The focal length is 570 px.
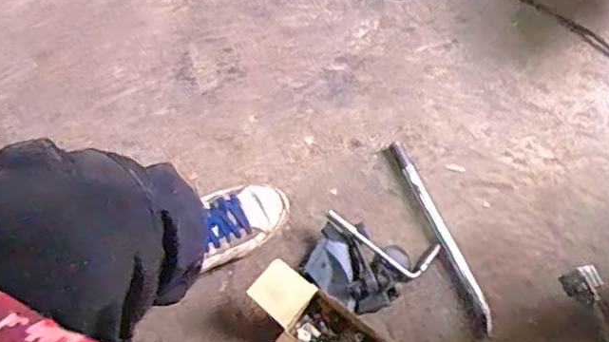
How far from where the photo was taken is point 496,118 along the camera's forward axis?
939mm

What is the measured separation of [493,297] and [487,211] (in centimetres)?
13.2

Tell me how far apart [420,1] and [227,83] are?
1.228 feet

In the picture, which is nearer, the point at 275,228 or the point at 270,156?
the point at 275,228

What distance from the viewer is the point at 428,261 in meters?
0.838

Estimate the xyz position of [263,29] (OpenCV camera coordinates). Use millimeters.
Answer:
(-71, -245, 988)

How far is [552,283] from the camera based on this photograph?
0.833 meters

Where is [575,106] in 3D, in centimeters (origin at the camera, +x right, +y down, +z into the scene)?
(44.5, -10.6, 94.9)

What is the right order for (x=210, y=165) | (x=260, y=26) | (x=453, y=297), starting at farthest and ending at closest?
(x=260, y=26) → (x=210, y=165) → (x=453, y=297)

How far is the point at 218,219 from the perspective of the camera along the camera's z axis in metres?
0.798

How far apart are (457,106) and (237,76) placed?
36.6 centimetres

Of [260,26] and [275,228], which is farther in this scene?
[260,26]

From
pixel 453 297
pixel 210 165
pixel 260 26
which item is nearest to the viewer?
pixel 453 297

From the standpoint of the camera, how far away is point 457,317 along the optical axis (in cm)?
80.8

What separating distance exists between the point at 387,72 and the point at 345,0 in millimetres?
169

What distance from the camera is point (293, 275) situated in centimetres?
75.0

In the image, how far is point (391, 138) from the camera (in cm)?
91.6

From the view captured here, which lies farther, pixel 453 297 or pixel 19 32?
pixel 19 32

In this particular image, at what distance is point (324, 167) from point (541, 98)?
0.382m

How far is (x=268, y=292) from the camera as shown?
29.43 inches

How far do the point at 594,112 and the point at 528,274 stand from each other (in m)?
0.307

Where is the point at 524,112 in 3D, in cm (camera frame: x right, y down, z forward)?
(36.2, -9.6, 94.4)

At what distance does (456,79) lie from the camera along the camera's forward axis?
962 mm
